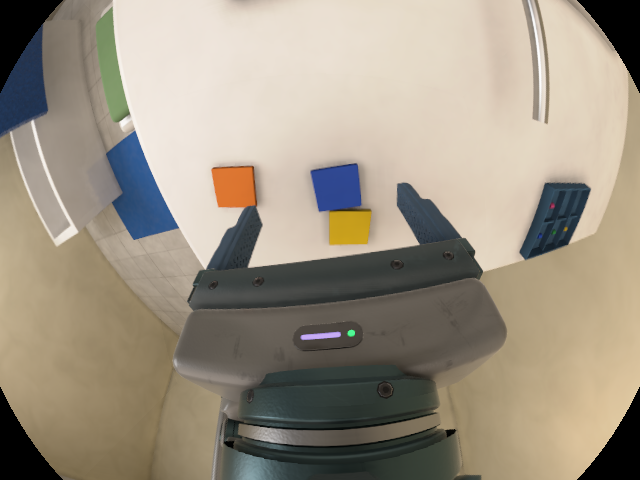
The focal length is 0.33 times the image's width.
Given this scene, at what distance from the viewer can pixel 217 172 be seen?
18.3 centimetres

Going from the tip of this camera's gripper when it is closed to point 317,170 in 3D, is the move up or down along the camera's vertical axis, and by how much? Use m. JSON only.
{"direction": "up", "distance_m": 0.035}

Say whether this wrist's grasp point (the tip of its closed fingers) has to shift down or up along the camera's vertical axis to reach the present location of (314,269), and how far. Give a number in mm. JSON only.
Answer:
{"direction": "down", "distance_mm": 39}

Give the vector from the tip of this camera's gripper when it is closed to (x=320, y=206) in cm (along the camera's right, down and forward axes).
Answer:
(-0.5, -0.5, 4.7)

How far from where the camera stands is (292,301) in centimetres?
6.6

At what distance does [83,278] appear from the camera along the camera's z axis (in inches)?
46.13

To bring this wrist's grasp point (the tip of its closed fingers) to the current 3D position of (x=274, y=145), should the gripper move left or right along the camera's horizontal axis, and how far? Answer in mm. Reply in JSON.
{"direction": "left", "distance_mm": 46}

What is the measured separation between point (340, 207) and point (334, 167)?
0.04 meters

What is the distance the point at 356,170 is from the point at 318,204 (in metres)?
0.05

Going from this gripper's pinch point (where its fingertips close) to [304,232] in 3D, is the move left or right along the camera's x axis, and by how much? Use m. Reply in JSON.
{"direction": "left", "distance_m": 0.023}

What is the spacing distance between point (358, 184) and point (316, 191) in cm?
4.0

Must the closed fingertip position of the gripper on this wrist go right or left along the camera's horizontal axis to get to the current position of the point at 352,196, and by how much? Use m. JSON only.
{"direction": "right", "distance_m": 0.026}

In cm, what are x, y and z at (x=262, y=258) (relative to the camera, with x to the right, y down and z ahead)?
(-7.2, 2.3, 26.0)

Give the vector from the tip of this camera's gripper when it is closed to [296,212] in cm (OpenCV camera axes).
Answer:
(-3.0, -0.1, 5.8)

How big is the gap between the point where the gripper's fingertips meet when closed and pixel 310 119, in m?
0.08

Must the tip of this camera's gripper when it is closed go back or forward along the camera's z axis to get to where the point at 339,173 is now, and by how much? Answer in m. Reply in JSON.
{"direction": "forward", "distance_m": 0.026}

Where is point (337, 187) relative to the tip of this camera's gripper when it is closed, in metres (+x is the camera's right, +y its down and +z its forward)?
(0.011, -0.022, 0.034)

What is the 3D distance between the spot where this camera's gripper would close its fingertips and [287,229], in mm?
84

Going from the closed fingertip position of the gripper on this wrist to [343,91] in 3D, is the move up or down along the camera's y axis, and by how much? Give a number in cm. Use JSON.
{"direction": "up", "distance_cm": 9.6}

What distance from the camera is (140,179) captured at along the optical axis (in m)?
1.04
